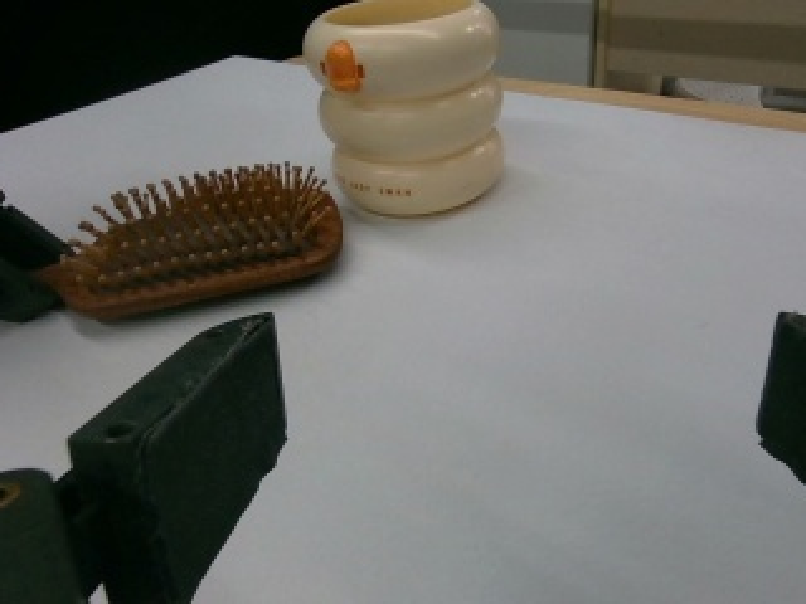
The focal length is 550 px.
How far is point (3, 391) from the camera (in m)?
0.22
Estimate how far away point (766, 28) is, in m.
1.21
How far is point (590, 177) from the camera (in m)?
0.33
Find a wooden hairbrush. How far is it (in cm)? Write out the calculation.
Location: (235, 232)
Edge pixels: (38, 272), (336, 208)
Size in pixels = sqrt((336 - 38)^2 + (272 - 208)^2) = 305 px
Actual size: about 14.5 cm
Distance from the camera = focal length * actual size / size in pixels = 550 * 14.5 / 305 = 26.1 cm
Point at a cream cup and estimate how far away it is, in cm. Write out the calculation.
Location: (389, 49)
Edge pixels: (303, 50), (497, 50)
Size in pixels = 497 - 303 = 194 px
Actual size: about 9.7 cm
Distance from the camera = focal length * actual size / size in pixels = 550 * 9.7 / 194 = 27.5 cm
